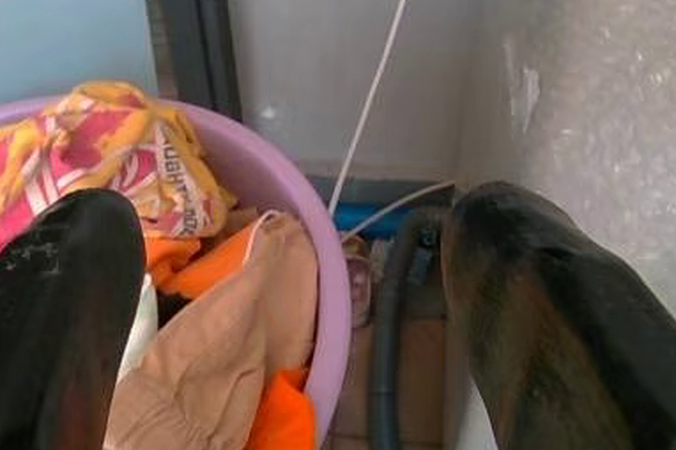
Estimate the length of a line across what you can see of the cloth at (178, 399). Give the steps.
Physical span: about 5.2 cm
Opposite edges: (131, 372), (247, 440)
Apparent span = sqrt((247 - 131)^2 + (440 - 372)^2) = 134 px
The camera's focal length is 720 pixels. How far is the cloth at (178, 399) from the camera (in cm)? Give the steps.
Depth = focal length * physical span / apparent span = 720 * 5.2 / 134 = 27.9 cm
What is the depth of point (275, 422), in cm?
28.9
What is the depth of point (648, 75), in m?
0.328
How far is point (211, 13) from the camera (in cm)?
94.5
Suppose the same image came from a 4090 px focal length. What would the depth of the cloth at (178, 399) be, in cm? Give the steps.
Depth = focal length * physical span / apparent span = 4090 * 5.2 / 134 = 158.7 cm
